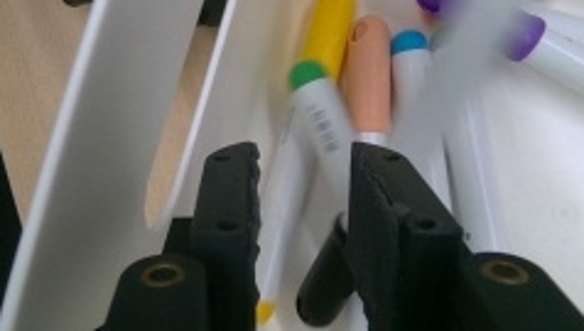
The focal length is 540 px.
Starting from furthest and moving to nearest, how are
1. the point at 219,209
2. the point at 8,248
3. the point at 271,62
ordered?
the point at 8,248
the point at 271,62
the point at 219,209

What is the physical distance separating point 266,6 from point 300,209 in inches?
2.99

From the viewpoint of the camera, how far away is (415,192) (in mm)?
88

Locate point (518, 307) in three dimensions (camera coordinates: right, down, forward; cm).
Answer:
(2.6, 1.7, 6.5)

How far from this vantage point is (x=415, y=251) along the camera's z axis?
7.6 centimetres

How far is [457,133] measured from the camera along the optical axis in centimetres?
20.0

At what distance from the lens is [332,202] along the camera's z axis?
203 mm

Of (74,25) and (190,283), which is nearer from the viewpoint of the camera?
(190,283)

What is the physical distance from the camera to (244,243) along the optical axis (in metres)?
0.077

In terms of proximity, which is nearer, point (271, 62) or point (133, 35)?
point (133, 35)

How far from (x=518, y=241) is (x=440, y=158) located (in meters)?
0.048

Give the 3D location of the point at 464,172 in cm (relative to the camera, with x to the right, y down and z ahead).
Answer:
(6.2, 0.3, 19.6)

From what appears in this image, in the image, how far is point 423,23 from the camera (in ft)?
0.712

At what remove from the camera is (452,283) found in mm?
75

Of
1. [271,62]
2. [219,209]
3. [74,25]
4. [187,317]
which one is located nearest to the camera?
[187,317]

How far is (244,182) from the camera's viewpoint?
0.301ft

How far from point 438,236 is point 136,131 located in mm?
45

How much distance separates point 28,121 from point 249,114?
10.1cm

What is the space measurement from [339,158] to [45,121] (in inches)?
4.94

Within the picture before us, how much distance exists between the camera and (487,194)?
19.3 cm

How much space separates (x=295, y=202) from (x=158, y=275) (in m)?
0.131

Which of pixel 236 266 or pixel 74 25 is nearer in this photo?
pixel 236 266

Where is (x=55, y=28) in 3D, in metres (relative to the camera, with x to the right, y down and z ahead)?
(-0.105, -0.061, 0.227)
